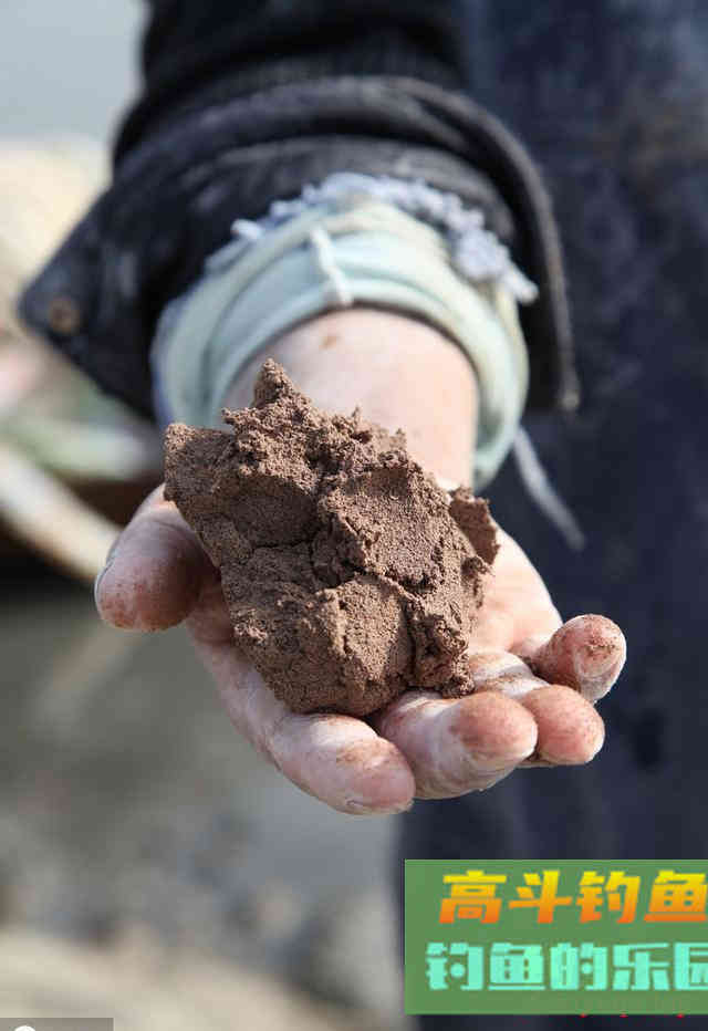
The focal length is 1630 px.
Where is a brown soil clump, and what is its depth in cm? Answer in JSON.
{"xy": [331, 550], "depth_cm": 35.9}
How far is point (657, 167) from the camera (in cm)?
48.6
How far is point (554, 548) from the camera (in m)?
0.518
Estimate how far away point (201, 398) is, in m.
0.429
